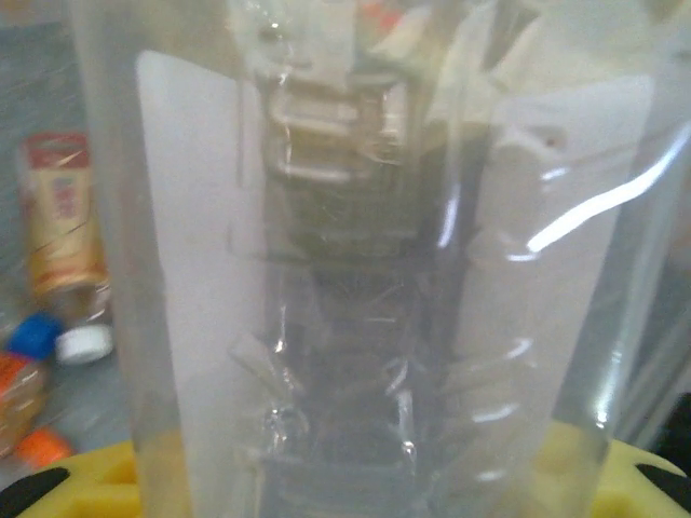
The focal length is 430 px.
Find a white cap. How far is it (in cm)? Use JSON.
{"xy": [84, 345], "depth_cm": 30.0}
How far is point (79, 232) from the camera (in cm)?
31.2
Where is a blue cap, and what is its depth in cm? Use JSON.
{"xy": [38, 335], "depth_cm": 29.4}
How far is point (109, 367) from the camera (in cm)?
33.7
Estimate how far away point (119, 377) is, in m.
0.336
